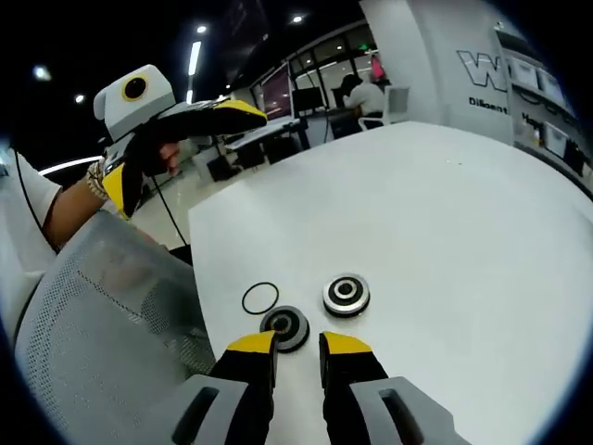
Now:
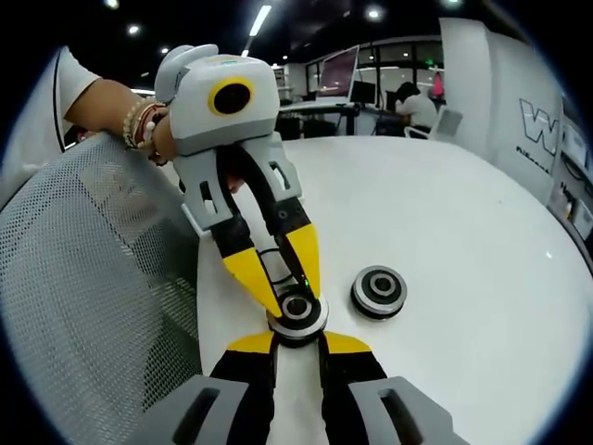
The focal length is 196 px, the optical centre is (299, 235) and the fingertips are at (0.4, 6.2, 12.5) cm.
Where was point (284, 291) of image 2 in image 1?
[270, 314]
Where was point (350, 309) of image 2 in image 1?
[326, 314]
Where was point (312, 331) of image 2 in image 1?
[298, 340]
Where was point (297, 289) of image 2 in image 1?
[279, 311]
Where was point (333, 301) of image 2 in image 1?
[310, 312]
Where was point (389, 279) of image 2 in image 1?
[350, 283]
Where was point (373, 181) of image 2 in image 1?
[330, 191]
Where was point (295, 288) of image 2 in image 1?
[277, 310]
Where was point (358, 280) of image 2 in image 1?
[325, 291]
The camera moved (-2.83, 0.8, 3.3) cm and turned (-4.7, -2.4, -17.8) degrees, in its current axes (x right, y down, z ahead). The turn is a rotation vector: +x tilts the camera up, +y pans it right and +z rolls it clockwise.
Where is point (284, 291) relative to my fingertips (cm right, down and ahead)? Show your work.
Match in image 1: (270, 314)
Lens distortion: too large to triangulate
Depth by eye ≈ 13.4 cm
Right of the camera ≈ -1.0 cm
Down from the camera ≈ 4.0 cm
Offset = (right, down, depth) - fingertips = (-1.0, 4.0, 13.4) - (0.4, 6.2, 12.5) = (-1.4, -2.2, 0.9) cm
Would closing now pinch that exact spot? no
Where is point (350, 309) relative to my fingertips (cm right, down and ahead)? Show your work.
Match in image 1: (326, 314)
Lens distortion: too large to triangulate
Depth by eye ≈ 13.9 cm
Right of the camera ≈ 3.9 cm
Down from the camera ≈ 5.6 cm
Offset = (right, down, depth) - fingertips = (3.9, 5.6, 13.9) - (0.4, 6.2, 12.5) = (3.5, -0.6, 1.4) cm
Would closing now pinch that exact spot? maybe
